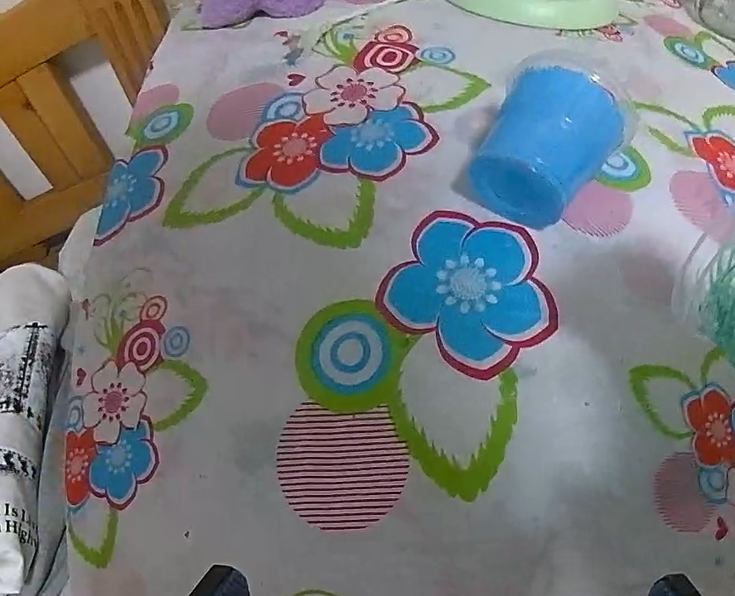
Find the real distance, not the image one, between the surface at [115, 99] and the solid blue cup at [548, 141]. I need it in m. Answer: 0.549m
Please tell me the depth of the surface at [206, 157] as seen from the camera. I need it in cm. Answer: 32.4cm
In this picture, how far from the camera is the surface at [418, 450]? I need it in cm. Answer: 20.8cm
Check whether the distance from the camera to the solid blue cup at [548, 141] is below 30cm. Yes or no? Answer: yes
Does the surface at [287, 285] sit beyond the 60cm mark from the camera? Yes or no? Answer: no
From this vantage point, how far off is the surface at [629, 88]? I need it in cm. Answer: 33.7cm
